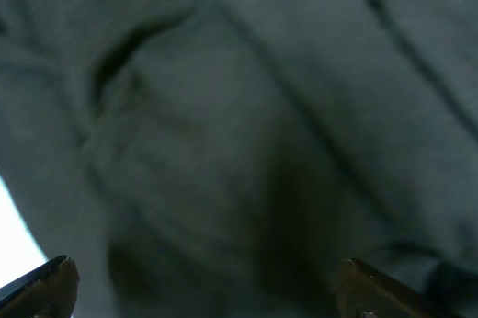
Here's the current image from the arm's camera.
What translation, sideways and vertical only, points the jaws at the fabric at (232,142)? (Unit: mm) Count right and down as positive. 12, -23
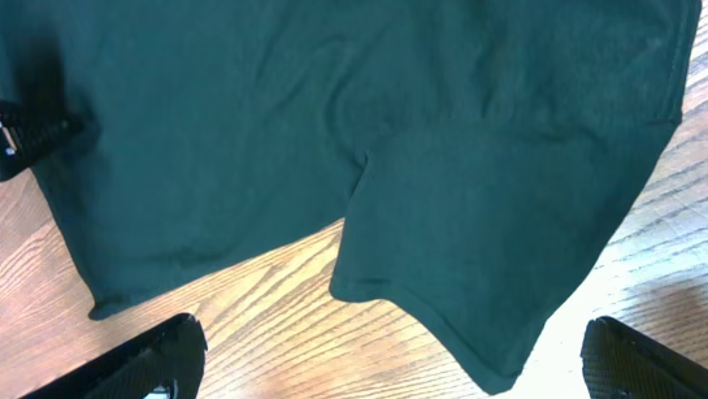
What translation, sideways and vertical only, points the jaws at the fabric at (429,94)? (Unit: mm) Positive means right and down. 21, -15
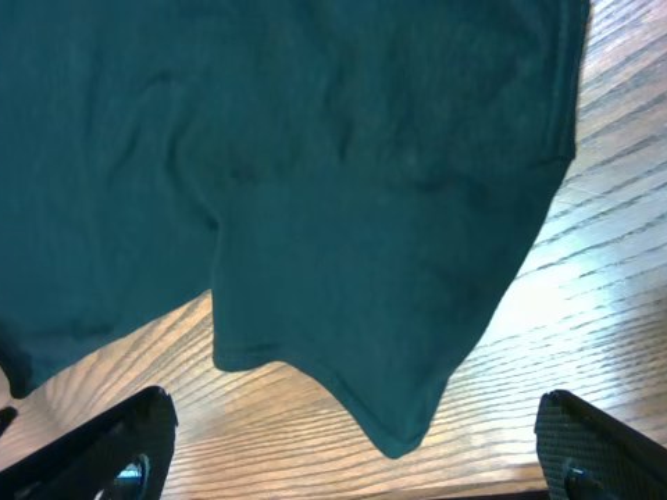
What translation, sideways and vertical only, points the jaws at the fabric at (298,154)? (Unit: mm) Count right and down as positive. -28, -21
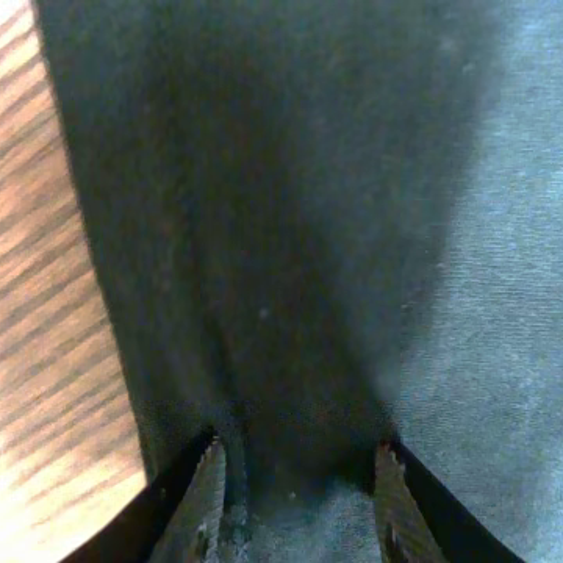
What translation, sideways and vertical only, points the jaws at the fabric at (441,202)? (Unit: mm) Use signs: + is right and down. 23, -48
